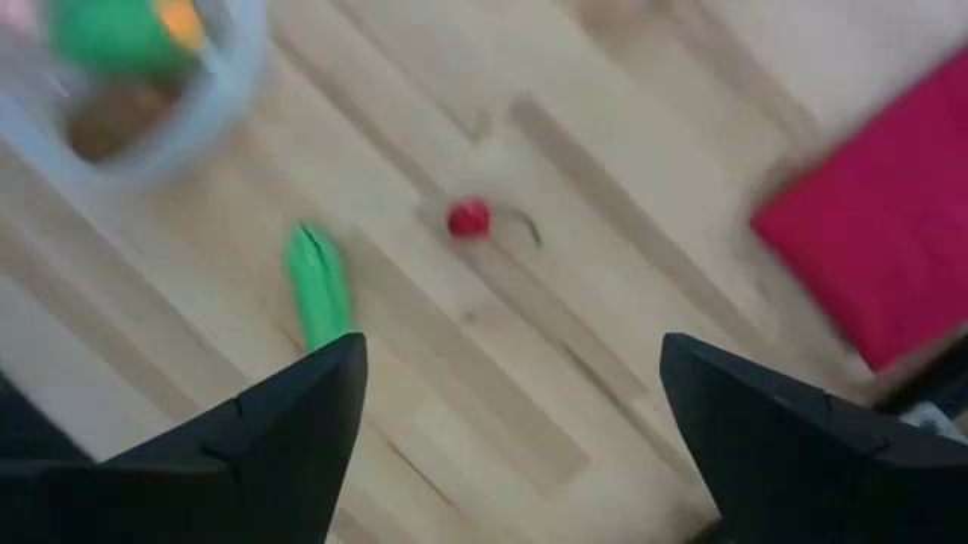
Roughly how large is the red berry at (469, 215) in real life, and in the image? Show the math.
Actual size ≈ 2.5 cm
Opposite edges: (469, 197), (469, 239)
Size in the image = 239 - 197 = 42 px
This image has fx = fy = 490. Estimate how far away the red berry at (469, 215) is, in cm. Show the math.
Distance from the camera = focal length · actual size / size in the image = 490 · 2.5 / 42 = 29.2 cm
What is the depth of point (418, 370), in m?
0.340
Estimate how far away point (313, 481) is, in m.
0.078
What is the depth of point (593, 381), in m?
0.331
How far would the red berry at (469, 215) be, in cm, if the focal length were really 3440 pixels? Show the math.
Distance from the camera = focal length · actual size / size in the image = 3440 · 2.5 / 42 = 204.8 cm
